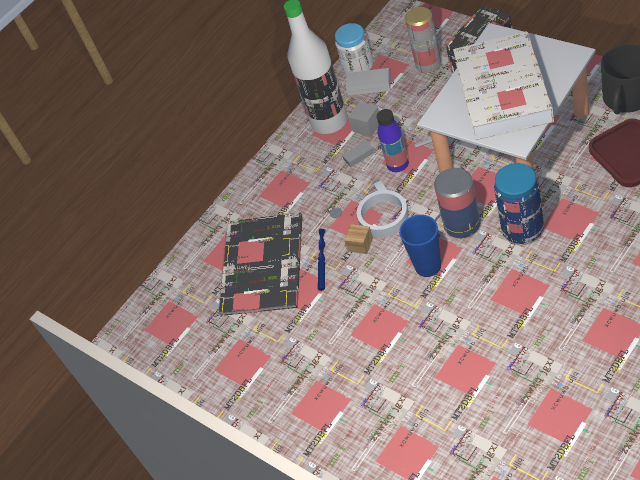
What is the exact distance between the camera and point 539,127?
191.9cm

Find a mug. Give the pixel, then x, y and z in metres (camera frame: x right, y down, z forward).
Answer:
(621, 68), at (0.564, -0.321, 2.116)

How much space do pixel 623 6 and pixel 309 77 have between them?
5.160 feet

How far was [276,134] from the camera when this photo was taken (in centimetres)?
225.9

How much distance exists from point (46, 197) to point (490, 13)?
1.684m

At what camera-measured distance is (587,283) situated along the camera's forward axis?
6.173 ft

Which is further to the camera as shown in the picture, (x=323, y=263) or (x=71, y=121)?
(x=71, y=121)

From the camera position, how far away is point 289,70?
3493mm

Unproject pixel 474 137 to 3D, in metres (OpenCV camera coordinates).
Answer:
(0.265, -0.176, 1.939)

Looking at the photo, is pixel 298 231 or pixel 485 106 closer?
pixel 485 106

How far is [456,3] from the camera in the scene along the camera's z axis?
11.493 feet

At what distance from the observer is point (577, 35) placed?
3.300 meters

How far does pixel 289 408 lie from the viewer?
6.126 feet

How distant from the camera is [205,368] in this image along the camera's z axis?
1.954 metres

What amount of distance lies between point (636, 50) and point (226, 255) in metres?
0.841

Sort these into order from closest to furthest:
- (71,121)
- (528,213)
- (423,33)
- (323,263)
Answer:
(528,213), (323,263), (423,33), (71,121)

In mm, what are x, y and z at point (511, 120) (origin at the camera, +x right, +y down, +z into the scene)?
(323, -202, 1909)

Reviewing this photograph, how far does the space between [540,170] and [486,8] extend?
1.254 ft
